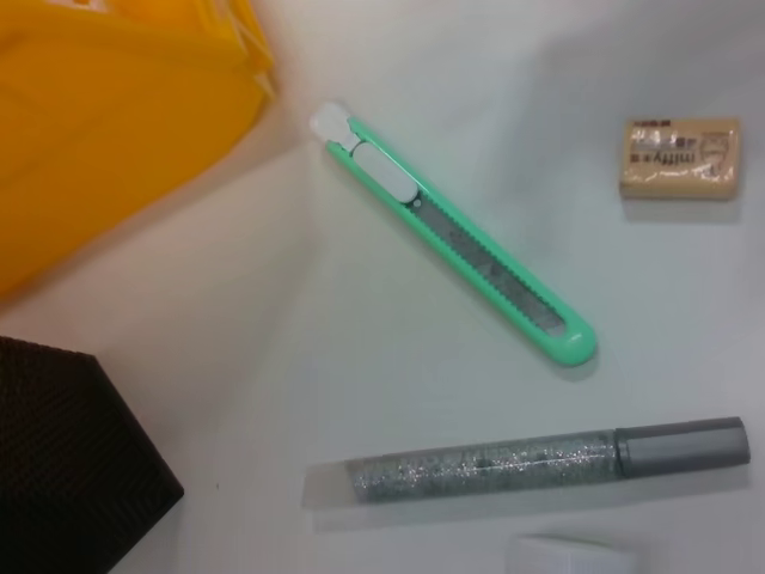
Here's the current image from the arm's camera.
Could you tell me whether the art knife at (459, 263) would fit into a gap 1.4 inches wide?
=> yes
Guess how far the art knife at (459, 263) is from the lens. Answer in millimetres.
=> around 236 millimetres
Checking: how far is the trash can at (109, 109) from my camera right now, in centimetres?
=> around 23.5 centimetres
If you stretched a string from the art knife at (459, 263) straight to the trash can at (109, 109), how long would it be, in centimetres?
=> around 12.3 centimetres
